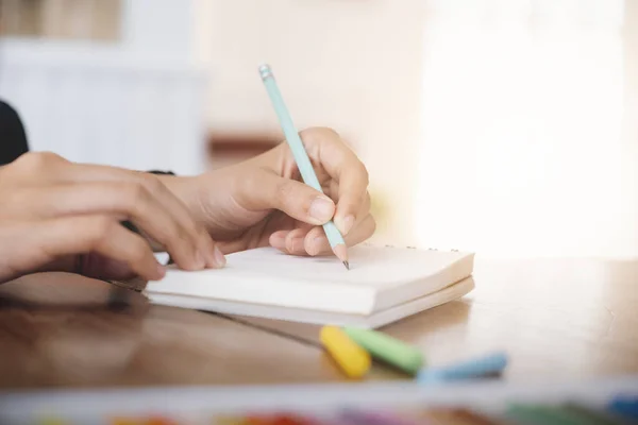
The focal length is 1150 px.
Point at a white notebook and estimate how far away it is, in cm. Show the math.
Pixel: (323, 286)
Opposite edges: (145, 292), (470, 279)
Span in pixels = sqrt((470 - 145)^2 + (292 - 279)^2) = 325 px
True span ≈ 19.7 cm
Distance = focal length * true span / span in pixels = 1150 * 19.7 / 325 = 69.7 cm
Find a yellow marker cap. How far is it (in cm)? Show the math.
Pixel: (346, 352)
Opposite edges: (322, 327), (365, 373)
Span in pixels = sqrt((365 - 322)^2 + (373 - 327)^2) = 63 px
True span ≈ 3.1 cm
Distance = focal length * true span / span in pixels = 1150 * 3.1 / 63 = 56.6 cm
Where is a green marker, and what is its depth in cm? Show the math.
Pixel: (387, 349)
Opposite edges: (343, 328), (422, 366)
Span in pixels = sqrt((422 - 343)^2 + (366 - 328)^2) = 88 px
True span ≈ 4.3 cm
Distance = focal length * true span / span in pixels = 1150 * 4.3 / 88 = 56.2 cm
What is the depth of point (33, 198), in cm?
68.8
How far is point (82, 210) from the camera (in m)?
0.684
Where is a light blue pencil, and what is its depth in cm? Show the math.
Pixel: (302, 158)
Opposite edges: (262, 65), (349, 269)
Span in pixels = sqrt((349 - 262)^2 + (269 - 65)^2) = 222 px
True span ≈ 16.4 cm
Distance = focal length * true span / span in pixels = 1150 * 16.4 / 222 = 85.0 cm
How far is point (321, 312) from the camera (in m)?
0.661
